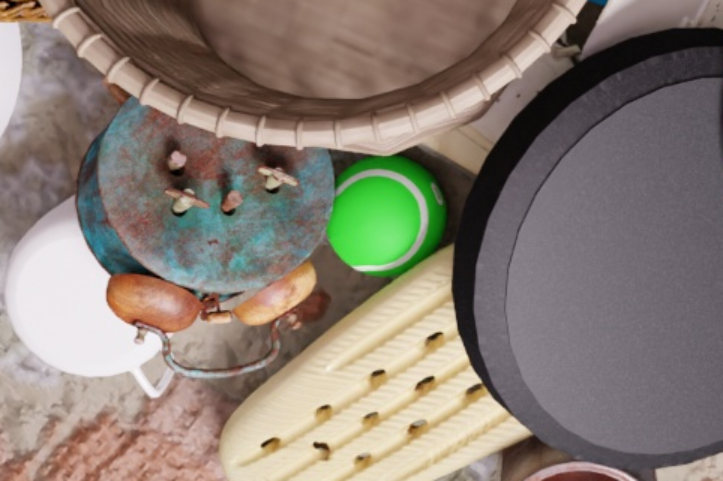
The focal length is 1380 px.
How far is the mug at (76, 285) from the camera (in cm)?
74.9
